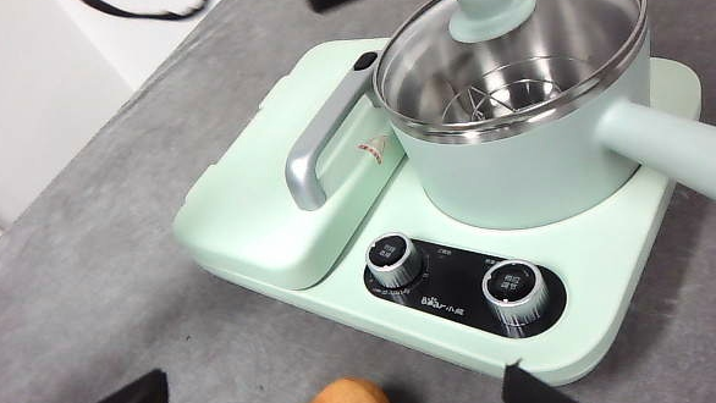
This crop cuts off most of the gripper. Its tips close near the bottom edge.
[INFO] the lid at (554, 47) horizontal side vs hand: right
[INFO] the lid at (554, 47) vertical displacement from gripper boresight, wrist camera: up: 0.07 m
[INFO] forward distance from the gripper tips along the approach axis to the lid at (554, 47): 0.24 m
